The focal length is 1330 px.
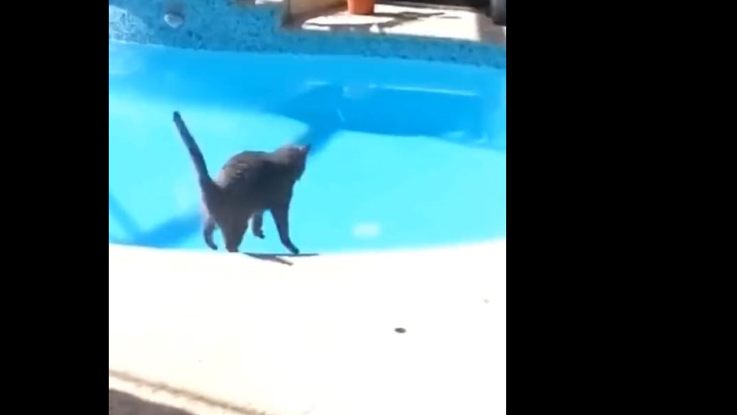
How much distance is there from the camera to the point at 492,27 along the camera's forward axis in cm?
687

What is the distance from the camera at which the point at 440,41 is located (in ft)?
21.6

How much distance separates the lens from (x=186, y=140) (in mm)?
4146

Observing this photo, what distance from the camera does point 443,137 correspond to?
621cm

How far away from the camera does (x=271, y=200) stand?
444 cm

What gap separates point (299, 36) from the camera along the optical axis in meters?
7.06

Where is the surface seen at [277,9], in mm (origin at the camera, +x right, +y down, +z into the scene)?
(-486, -1056, 7094)

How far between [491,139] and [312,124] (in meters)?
0.88

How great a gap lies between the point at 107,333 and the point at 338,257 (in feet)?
7.83

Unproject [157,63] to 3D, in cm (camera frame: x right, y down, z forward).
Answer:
(-115, -79, 725)

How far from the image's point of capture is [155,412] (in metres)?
2.35

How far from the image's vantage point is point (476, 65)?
6.56m

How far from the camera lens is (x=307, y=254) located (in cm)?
383

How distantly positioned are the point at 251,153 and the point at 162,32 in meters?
3.06

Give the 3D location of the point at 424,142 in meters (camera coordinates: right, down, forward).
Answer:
(0.26, -0.30, 6.16)

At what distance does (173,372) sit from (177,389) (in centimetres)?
9
